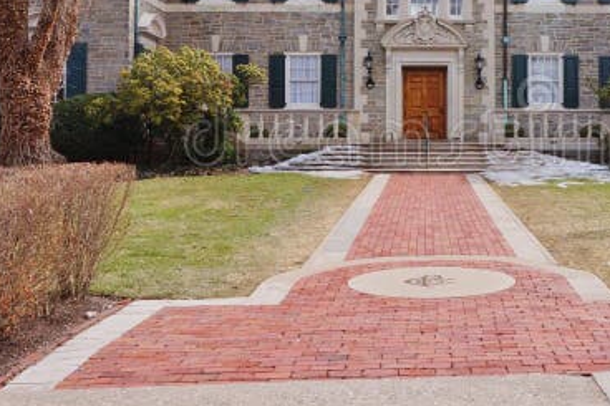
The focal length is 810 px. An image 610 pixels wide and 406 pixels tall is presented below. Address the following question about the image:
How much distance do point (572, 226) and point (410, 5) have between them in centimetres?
1396

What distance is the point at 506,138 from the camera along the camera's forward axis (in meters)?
22.0

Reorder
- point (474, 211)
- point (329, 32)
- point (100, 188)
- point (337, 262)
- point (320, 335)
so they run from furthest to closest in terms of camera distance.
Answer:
point (329, 32)
point (474, 211)
point (337, 262)
point (100, 188)
point (320, 335)

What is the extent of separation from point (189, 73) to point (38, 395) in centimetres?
1488

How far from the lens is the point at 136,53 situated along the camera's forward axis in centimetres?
2246

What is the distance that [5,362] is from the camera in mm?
5456

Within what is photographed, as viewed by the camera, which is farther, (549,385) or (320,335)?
(320,335)

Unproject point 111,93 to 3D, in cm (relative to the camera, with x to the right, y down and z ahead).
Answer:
(-467, -274, 2082)

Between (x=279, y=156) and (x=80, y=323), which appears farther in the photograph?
(x=279, y=156)

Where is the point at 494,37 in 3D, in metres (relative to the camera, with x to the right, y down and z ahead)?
(5.52, -4.83, 22.92)

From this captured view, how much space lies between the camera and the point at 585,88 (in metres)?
22.7

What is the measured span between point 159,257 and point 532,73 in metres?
16.8

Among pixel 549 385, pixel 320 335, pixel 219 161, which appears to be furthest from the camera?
pixel 219 161

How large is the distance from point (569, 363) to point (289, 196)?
10.3 meters

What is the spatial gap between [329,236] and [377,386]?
6018 millimetres

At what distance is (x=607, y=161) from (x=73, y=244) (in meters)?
16.8

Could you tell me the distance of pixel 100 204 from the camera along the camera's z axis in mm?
7088

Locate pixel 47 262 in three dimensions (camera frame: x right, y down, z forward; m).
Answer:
(-1.77, 0.40, 6.14)

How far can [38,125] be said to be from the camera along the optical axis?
9.75 m

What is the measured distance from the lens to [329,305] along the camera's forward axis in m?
6.54

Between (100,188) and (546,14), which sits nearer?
(100,188)

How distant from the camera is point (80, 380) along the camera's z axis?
5014 mm

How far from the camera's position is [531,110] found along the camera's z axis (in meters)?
22.1
